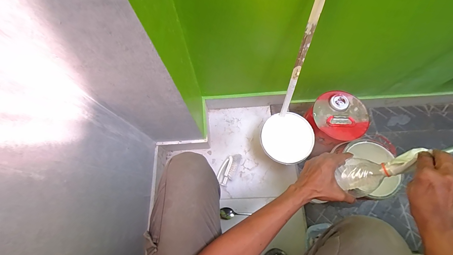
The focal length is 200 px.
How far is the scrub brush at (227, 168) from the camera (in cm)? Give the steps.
Opposite edges: (238, 154), (220, 185)
Actual size across the view ~ 13.1 cm
Size in pixels = sqrt((238 - 220)**2 + (185 - 154)**2) = 36 px
Depth = focal length * actual size / size in pixels = 200 * 13.1 / 36 = 72.8 cm
